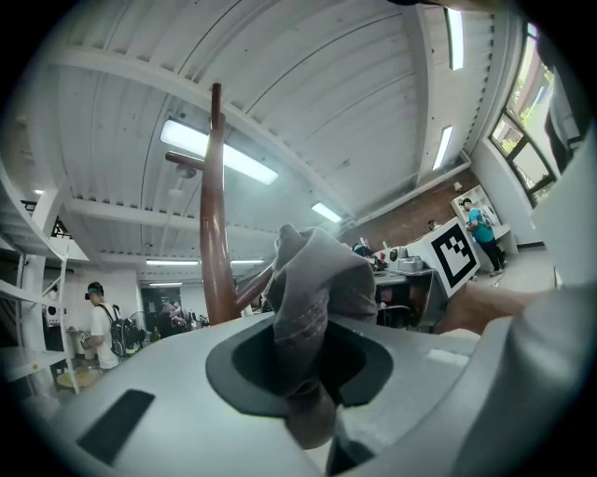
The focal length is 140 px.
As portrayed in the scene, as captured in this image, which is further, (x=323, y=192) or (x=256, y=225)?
(x=256, y=225)

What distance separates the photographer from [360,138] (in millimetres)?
1688

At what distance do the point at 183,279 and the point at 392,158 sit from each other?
6953 mm

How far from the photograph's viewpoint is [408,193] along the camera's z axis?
3288 mm

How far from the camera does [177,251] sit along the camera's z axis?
307.6cm

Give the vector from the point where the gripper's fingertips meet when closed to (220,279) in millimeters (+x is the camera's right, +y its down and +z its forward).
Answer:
(-87, -12, 20)

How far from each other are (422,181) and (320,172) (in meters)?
3.303

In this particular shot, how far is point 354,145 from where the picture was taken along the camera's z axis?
5.915 feet

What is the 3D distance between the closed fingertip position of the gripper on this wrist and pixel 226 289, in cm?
8.3

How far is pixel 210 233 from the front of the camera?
0.143 meters

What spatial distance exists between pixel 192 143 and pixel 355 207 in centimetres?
392.1

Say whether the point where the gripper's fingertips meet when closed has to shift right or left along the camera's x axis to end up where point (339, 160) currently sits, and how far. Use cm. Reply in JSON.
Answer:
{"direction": "right", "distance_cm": 64.6}

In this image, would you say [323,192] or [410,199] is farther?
[410,199]

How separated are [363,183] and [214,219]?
10.789 feet

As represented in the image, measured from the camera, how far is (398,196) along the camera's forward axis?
3.535 meters

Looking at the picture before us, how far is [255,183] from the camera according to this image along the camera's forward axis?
204.3cm

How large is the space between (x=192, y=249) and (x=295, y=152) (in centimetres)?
351.3

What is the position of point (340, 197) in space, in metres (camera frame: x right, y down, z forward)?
(0.950, -0.918, 3.004)

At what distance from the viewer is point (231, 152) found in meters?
1.082

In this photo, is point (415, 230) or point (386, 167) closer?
point (386, 167)

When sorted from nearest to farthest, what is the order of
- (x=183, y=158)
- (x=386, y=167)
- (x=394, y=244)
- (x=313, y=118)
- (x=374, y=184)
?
(x=183, y=158) < (x=313, y=118) < (x=386, y=167) < (x=374, y=184) < (x=394, y=244)

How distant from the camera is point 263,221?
3.182m

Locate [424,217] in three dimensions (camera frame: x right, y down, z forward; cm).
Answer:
(357.7, -60.8, 317.6)

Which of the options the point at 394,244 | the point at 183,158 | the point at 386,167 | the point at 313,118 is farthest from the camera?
the point at 394,244

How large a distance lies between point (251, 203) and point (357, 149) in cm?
202.0

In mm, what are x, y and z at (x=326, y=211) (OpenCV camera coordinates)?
(567, -556, 2731)

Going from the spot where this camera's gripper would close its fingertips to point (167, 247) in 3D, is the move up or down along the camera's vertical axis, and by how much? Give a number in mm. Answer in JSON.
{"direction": "down", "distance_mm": 153}
